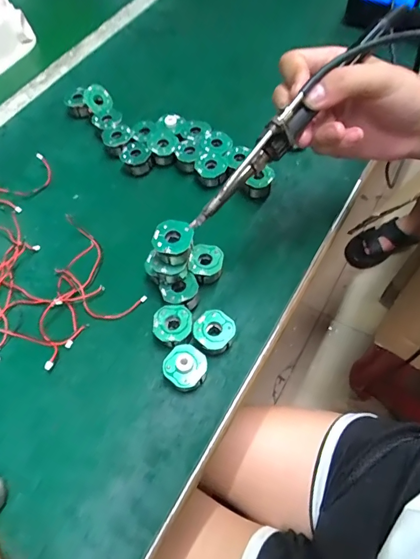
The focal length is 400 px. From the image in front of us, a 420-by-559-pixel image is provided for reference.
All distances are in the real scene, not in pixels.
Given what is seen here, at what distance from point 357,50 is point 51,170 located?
0.33 m

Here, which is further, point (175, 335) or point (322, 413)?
point (322, 413)

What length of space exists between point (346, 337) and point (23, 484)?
3.424 ft

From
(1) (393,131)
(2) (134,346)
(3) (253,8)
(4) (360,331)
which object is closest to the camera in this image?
(1) (393,131)

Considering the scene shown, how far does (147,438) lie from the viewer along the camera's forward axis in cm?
29.3

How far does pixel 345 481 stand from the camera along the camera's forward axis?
43.1cm

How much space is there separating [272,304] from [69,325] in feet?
0.57

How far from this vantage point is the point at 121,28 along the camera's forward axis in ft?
1.92

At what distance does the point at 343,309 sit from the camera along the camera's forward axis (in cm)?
117.6

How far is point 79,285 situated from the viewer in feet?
1.16

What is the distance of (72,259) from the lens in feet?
1.23

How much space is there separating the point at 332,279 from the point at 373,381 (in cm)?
38.8

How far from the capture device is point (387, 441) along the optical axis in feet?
1.45

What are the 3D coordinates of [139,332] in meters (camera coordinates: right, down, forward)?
(-0.059, 0.044, 0.334)

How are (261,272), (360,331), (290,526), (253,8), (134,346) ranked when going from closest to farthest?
(134,346) → (261,272) → (290,526) → (253,8) → (360,331)

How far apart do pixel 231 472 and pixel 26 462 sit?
295mm

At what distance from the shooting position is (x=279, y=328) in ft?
1.10

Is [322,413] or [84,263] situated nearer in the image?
[84,263]

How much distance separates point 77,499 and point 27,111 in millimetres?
451

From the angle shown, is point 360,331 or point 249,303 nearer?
point 249,303

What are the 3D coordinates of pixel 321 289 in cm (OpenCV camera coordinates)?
(35.9, 3.3, 127.9)

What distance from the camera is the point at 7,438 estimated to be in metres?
0.30

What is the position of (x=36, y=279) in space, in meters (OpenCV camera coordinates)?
(-0.160, 0.000, 0.366)
